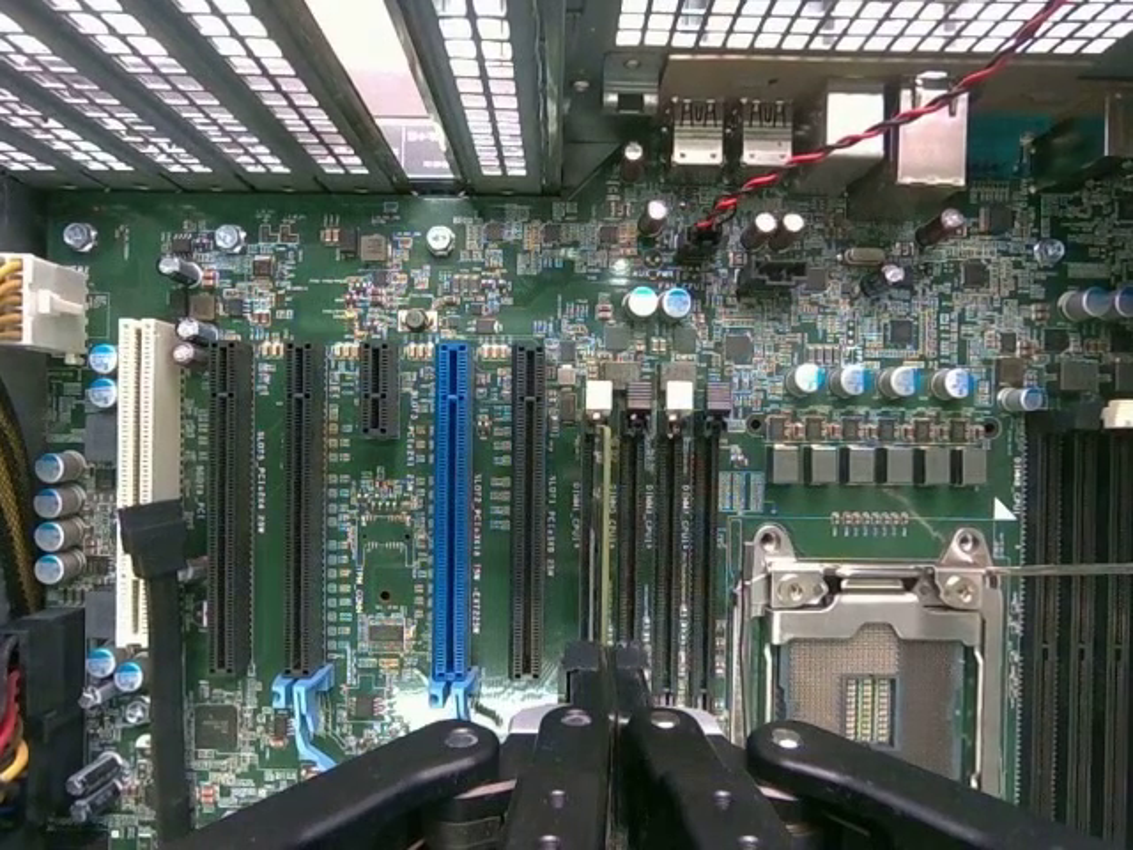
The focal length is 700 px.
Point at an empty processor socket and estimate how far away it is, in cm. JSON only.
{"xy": [868, 684], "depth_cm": 19.3}
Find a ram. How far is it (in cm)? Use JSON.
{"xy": [606, 530], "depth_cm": 19.1}
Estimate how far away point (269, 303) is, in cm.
19.4
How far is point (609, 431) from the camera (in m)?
0.185
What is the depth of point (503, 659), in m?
0.195
